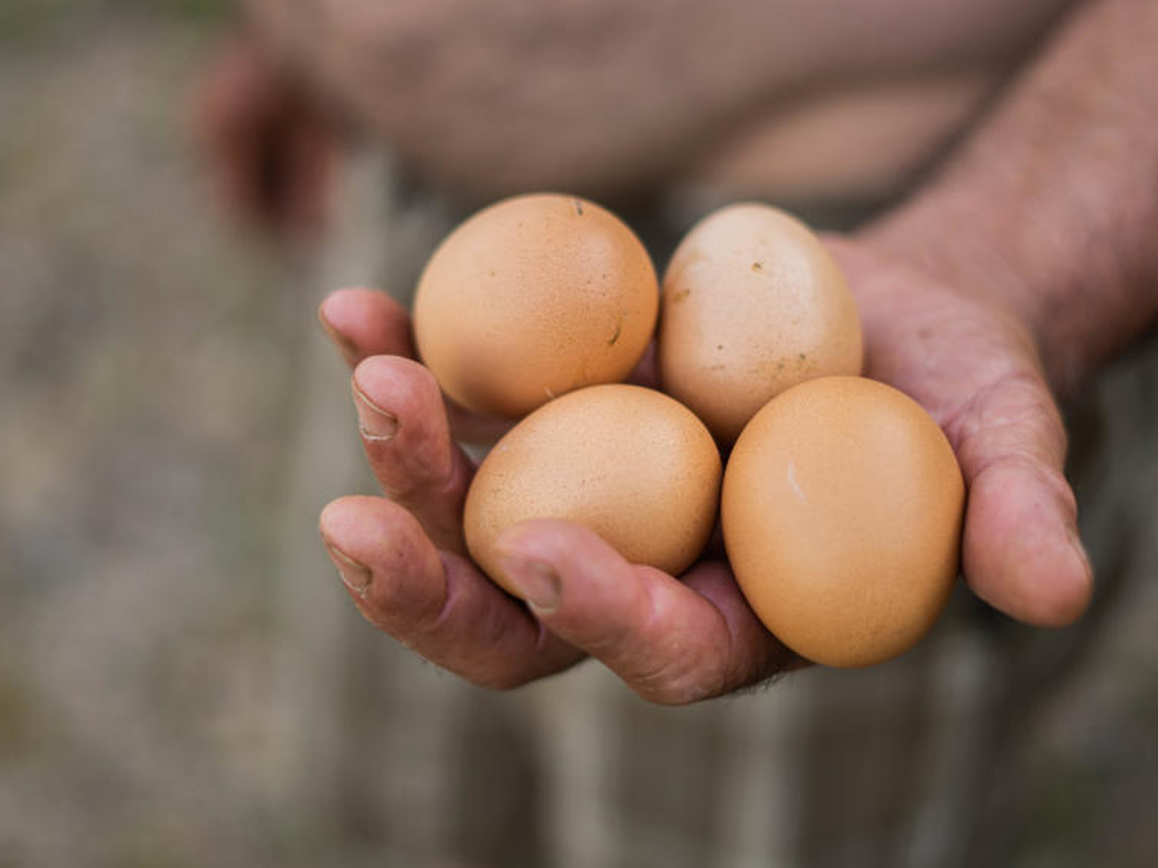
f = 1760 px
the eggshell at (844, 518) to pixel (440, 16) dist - 0.20 m
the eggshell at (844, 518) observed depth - 0.33 m
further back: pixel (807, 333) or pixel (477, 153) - Pixel (477, 153)
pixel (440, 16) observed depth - 0.46 m
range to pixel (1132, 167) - 0.41 m
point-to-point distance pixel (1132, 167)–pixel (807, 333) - 0.10 m
